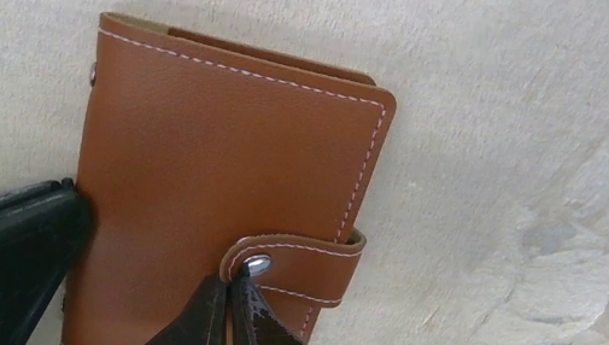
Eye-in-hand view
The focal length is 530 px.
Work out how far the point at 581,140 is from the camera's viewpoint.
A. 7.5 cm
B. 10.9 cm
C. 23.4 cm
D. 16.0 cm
D. 16.0 cm
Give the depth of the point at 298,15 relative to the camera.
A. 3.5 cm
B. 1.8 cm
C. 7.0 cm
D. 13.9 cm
D. 13.9 cm
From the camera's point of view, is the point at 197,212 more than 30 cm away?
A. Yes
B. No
B. No
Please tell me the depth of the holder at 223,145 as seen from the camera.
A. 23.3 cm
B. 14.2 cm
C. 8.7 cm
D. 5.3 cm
B. 14.2 cm
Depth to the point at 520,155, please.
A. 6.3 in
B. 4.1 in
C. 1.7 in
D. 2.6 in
A. 6.3 in
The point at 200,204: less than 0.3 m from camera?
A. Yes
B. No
A. Yes
